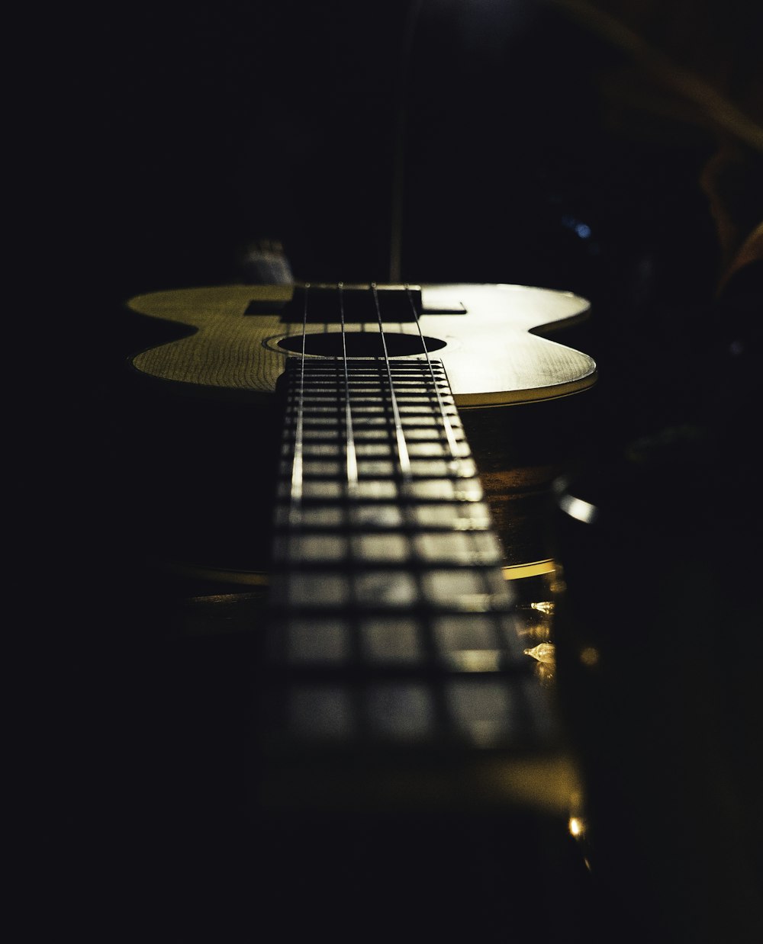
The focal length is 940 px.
How far is the sound hole from where the picture was taken? Use cm.
About 34.9 centimeters

Find the distance between the guitar neck and the camera. Use cm.
About 17.5 centimeters

how far behind point (629,588), depth-wise, is point (184,703)? Use cm.
About 15.7 centimeters

In the actual world, the guitar neck at (389,588) is how far from the sound hole at (360,345)? Use cm.
About 18.8 centimeters

Estimate the distance between the camera and point (521,775). Use cm.
About 14.5 centimeters

how far is it point (629,588) to point (521,775)
Use cm.
About 6.0 centimeters

How far is point (340,691) from point (184,703)? Use cm.
About 21.2 centimeters

